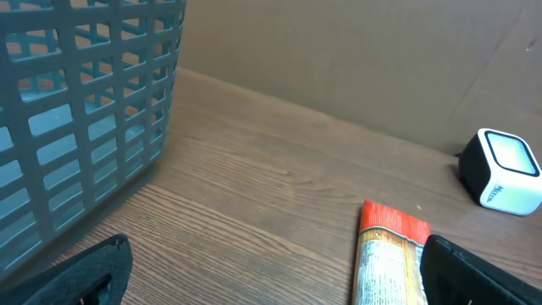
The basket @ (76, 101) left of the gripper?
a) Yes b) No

a

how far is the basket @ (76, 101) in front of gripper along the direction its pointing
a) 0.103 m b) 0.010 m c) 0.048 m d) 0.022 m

a

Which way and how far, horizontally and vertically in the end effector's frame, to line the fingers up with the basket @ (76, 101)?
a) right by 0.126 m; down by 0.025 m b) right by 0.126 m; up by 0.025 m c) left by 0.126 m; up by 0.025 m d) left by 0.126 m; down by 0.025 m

c

